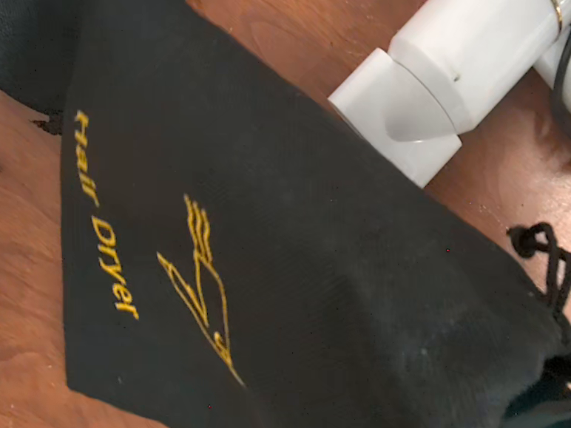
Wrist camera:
how far is it point <75, 160> to point <109, 420>
I need it in meters.
=> About 0.144 m.
How much distance separates the camera from point <109, 420>? I need it in meters.
=> About 0.324 m.
In this picture, how far from the camera is point <515, 217>? I need it in meters.
=> About 0.295 m.
Which is farther out, point <75, 160> or point <24, 172>?
=> Point <24, 172>.
How far from the camera would you say point <32, 61> is? I need it in meters.
=> About 0.302 m.
How far from the camera would you say point <69, 2> is? I need it in meters.
=> About 0.298 m.
What depth would a depth sensor at the camera report for point <83, 333>? I need it in meters.
=> About 0.315 m.
